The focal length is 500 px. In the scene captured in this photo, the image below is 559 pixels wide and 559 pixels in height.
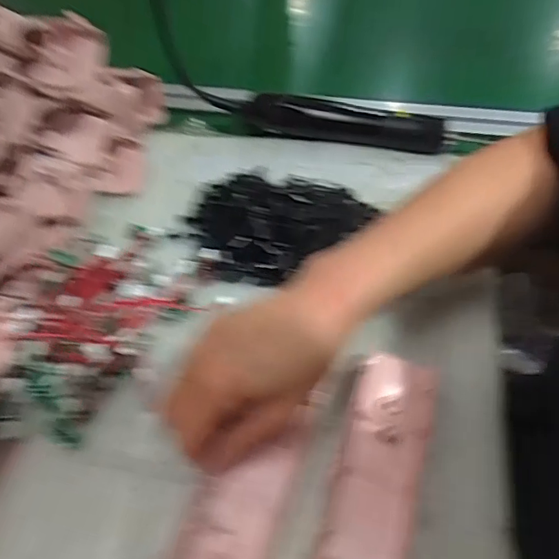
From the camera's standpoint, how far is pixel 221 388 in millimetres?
260

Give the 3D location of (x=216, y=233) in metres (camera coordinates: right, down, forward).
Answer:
(-0.054, -0.040, 0.426)

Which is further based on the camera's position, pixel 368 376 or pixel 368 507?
pixel 368 376

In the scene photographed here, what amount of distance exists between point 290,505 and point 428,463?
3.59 inches

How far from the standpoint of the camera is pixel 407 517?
0.298 m

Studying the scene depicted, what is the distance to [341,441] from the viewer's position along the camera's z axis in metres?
0.322

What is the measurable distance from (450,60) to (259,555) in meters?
1.369

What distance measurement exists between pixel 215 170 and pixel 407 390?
27.0 centimetres

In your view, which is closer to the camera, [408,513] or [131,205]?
[408,513]

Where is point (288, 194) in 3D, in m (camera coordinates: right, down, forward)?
(0.008, -0.073, 0.425)

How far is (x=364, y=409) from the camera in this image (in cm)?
33.2

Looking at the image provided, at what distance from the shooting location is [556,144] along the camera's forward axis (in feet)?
0.994

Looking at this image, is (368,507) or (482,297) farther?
(482,297)

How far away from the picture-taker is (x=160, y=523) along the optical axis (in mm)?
304

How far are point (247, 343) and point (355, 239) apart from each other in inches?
3.99

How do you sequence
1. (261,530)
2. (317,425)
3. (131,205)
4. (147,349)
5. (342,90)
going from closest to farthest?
(261,530)
(317,425)
(147,349)
(131,205)
(342,90)

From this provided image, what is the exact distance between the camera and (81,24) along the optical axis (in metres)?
0.392

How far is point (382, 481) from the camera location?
31.0 cm

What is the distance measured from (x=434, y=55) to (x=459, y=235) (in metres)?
1.245

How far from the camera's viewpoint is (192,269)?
39.7 centimetres

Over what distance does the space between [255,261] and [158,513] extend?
19.3 centimetres

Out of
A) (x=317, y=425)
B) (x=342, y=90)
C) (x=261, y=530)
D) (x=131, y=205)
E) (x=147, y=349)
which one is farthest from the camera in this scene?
(x=342, y=90)

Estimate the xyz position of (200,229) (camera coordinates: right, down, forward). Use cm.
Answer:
(-6.9, -4.4, 43.6)
